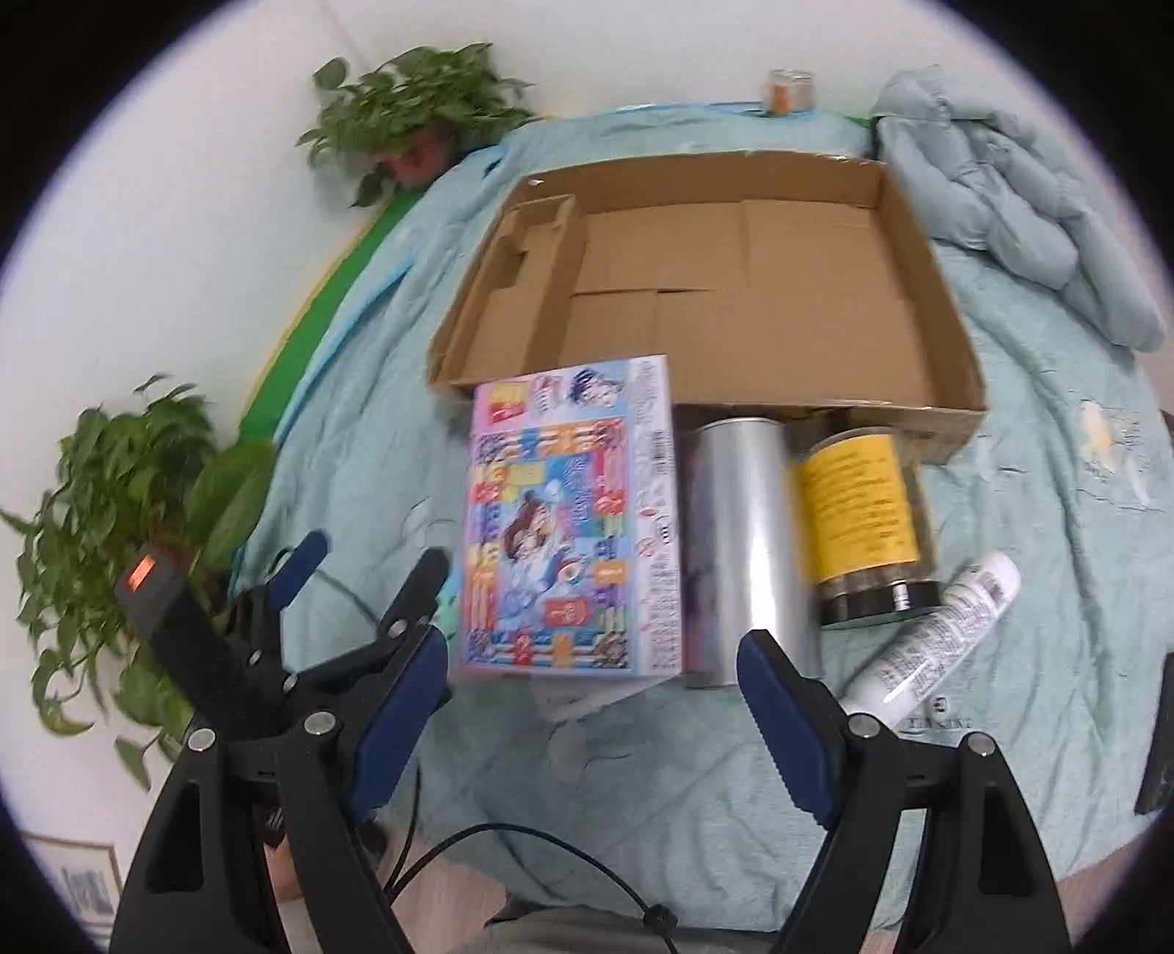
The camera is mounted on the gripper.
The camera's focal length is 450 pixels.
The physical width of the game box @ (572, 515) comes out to 12 centimetres.
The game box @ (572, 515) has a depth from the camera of 24 centimetres.
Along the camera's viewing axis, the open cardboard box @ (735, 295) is 39 centimetres out.
